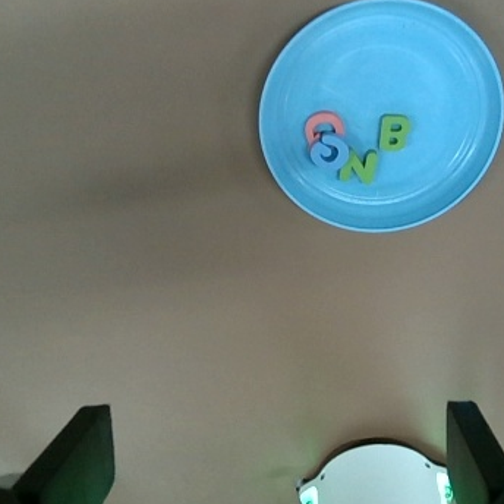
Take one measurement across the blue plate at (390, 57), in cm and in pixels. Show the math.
Physical span ≈ 19.5 cm
Edges: (260, 114), (503, 114)
Apparent span = 503 − 260 = 243 px
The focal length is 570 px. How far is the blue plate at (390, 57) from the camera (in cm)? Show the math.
Distance from the camera = focal length × physical span ÷ apparent span = 570 × 19.5 ÷ 243 = 45.7 cm
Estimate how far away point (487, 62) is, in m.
0.435
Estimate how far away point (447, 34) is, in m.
0.437
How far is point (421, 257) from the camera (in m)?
0.542
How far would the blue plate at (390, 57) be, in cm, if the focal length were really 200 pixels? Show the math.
Distance from the camera = focal length × physical span ÷ apparent span = 200 × 19.5 ÷ 243 = 16.0 cm
